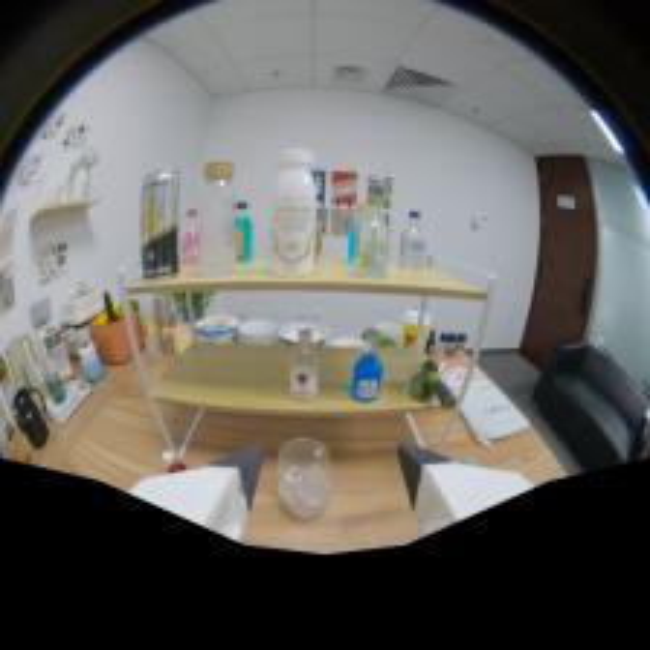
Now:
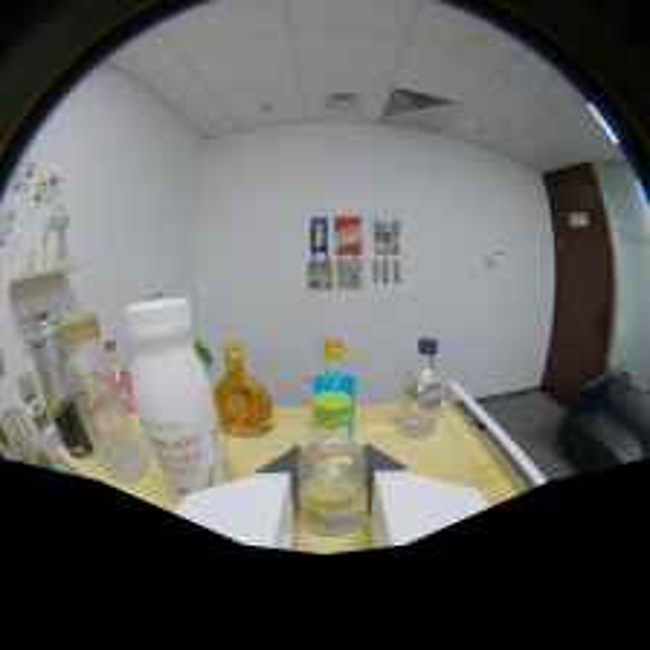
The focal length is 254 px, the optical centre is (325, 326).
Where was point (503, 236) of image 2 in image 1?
[489, 204]
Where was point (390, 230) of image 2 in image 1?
[383, 186]
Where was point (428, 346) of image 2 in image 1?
[414, 214]
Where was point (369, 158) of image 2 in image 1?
[369, 122]
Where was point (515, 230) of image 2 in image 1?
[501, 201]
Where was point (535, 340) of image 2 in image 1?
[515, 304]
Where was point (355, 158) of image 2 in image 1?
[355, 121]
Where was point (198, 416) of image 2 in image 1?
[313, 201]
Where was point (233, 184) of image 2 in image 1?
[239, 137]
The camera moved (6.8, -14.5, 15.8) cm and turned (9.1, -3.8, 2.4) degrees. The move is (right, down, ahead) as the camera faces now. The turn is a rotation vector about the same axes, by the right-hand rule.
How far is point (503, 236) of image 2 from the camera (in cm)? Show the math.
In image 1: (489, 204)
Lens distortion: too large to triangulate
Depth by eye: about 175.5 cm
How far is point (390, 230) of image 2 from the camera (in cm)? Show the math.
In image 1: (383, 186)
Lens distortion: too large to triangulate
Depth by eye: about 178.6 cm
